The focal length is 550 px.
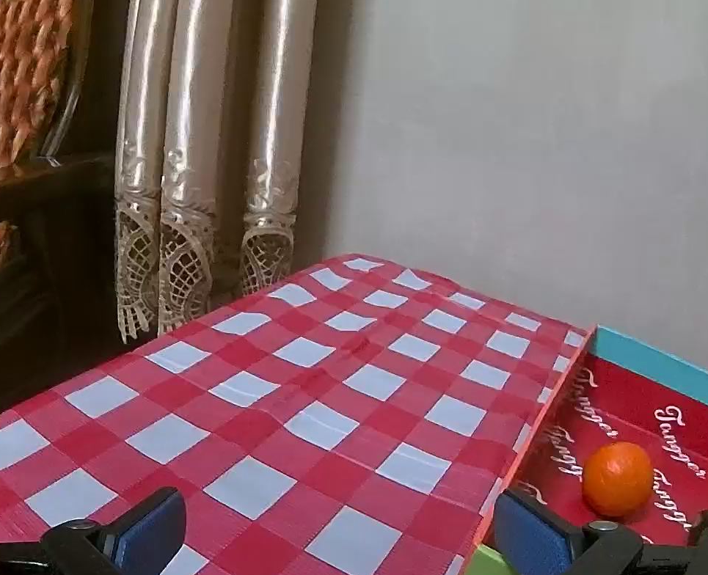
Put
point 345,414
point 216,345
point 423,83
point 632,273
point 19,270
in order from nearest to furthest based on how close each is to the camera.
point 345,414 < point 216,345 < point 632,273 < point 423,83 < point 19,270

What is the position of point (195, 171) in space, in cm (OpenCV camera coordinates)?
(-16.2, -12.3, 54.7)

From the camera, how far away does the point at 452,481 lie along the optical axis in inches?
10.45

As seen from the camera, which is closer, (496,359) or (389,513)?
(389,513)

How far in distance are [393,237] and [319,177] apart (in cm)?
11.8

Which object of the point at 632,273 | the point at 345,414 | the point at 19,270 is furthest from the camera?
the point at 19,270

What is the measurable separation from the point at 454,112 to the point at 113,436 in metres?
0.462

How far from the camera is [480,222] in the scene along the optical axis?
1.891ft

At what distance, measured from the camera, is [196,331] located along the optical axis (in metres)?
0.375

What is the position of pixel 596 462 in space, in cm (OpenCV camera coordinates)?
(12.3, 8.4, 24.7)

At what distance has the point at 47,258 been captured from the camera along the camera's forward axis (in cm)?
61.3

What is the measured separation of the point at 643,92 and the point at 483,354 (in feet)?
1.020

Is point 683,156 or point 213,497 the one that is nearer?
point 213,497

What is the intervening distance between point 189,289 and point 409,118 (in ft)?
0.994

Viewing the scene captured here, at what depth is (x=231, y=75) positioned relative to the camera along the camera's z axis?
1.823 ft

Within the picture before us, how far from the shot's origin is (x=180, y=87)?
1.691ft

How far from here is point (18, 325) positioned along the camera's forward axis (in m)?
0.595

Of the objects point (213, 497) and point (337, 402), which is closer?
point (213, 497)

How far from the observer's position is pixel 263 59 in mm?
551

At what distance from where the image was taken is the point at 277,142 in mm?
576

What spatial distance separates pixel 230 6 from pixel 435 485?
48.9cm

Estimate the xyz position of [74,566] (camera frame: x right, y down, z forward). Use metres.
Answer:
(-0.046, 0.044, 0.073)

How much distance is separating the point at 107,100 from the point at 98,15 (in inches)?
4.62
